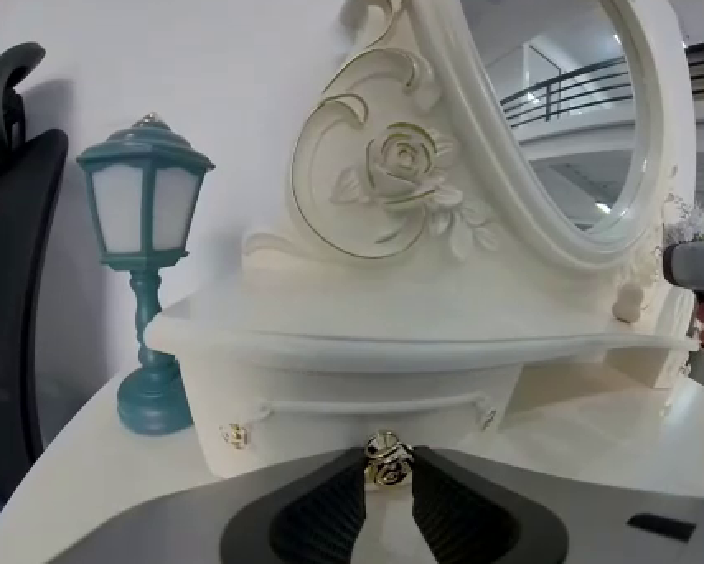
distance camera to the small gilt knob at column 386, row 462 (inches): 3.5
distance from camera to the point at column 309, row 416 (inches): 3.9
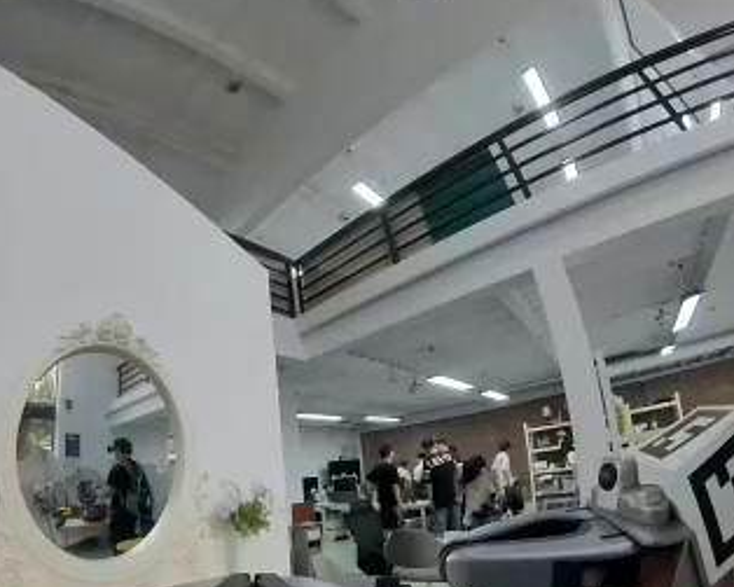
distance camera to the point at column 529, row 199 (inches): 115.4
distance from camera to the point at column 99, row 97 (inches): 135.6
